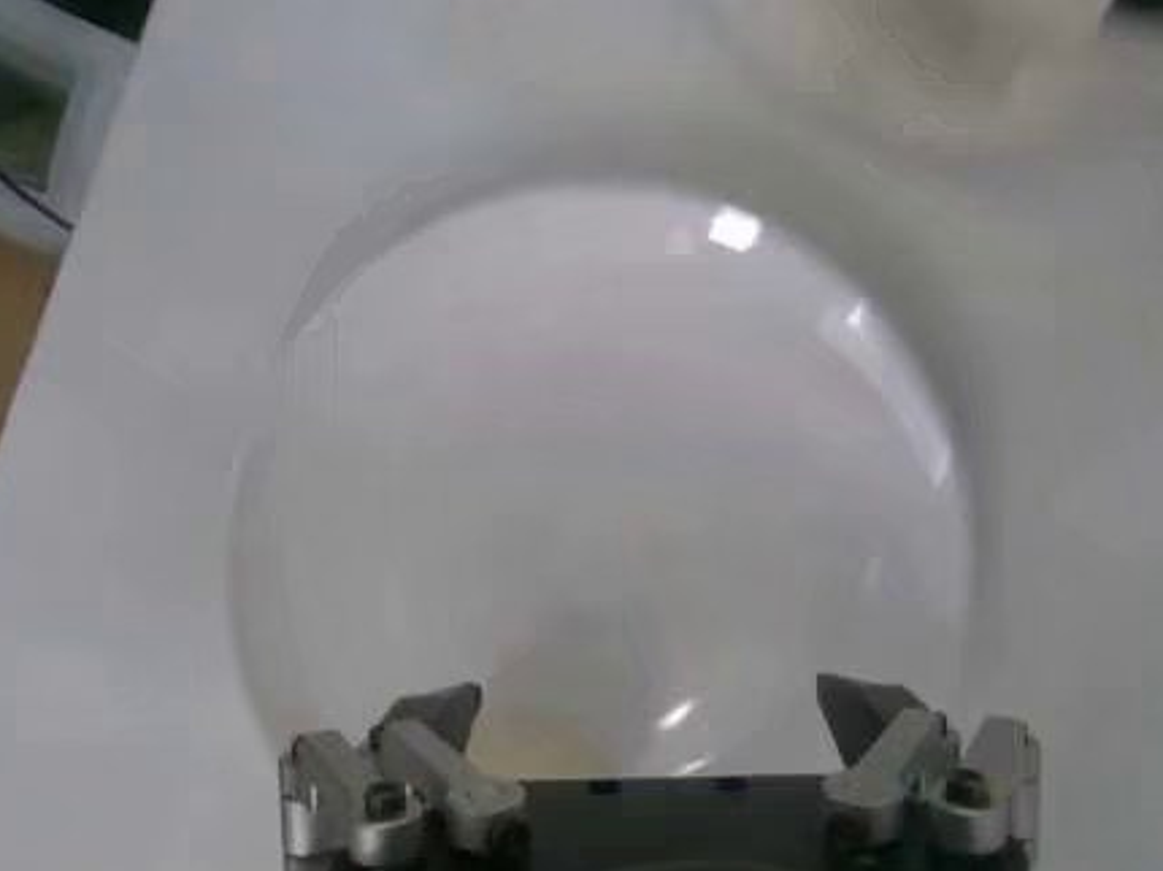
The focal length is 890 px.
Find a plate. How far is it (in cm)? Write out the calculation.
Pixel: (599, 482)
Edge pixels: (244, 481), (961, 481)
Span in pixels = 961 − 244 = 717 px
True span ≈ 30.3 cm
Depth = focal length × true span / span in pixels = 890 × 30.3 / 717 = 37.6 cm
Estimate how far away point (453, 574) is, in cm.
39.2
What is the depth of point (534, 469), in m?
0.392
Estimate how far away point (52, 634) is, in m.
0.380
